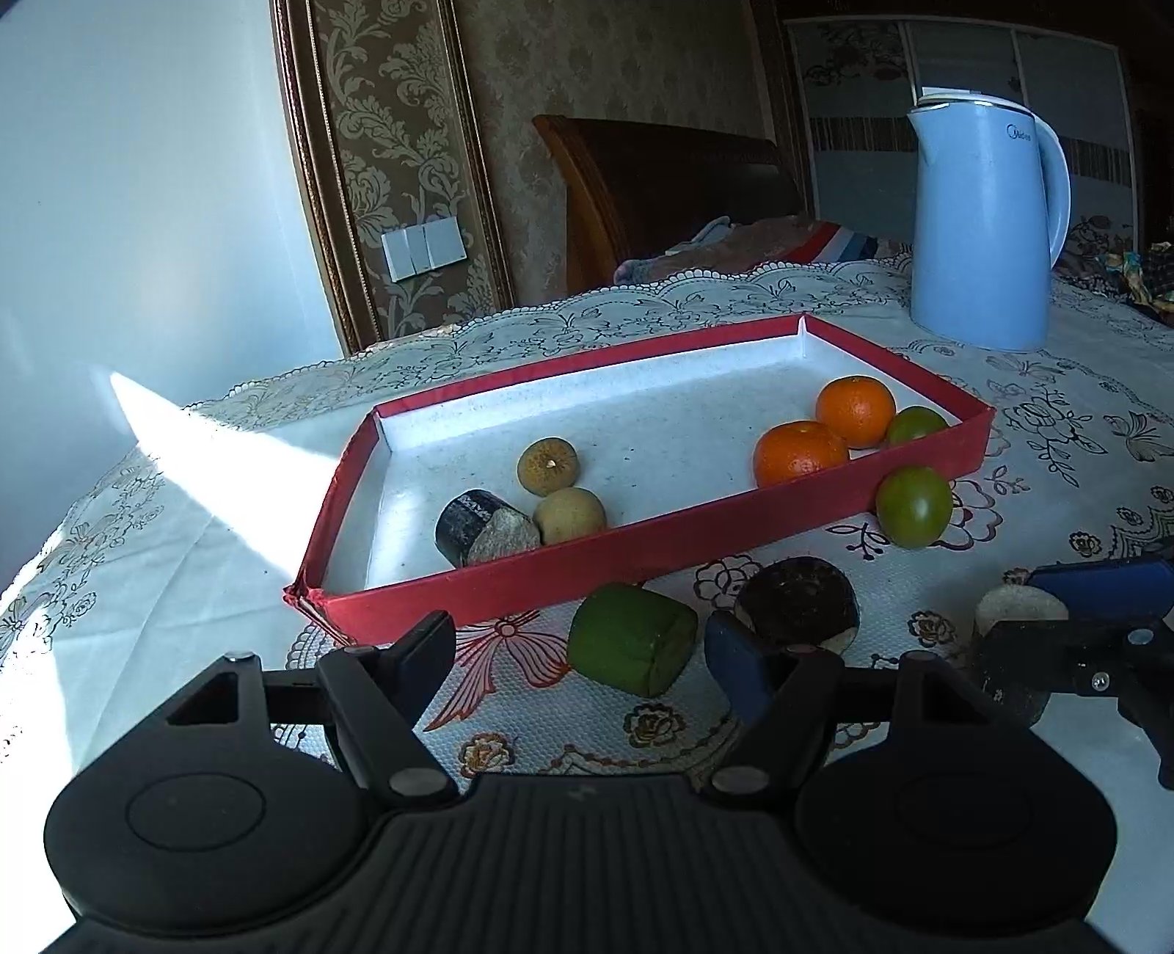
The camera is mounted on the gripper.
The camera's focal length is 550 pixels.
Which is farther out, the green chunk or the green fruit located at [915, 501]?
The green fruit is more distant.

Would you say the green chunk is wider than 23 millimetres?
yes

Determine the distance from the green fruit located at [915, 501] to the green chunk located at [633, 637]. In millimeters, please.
Straight line: 125 millimetres.

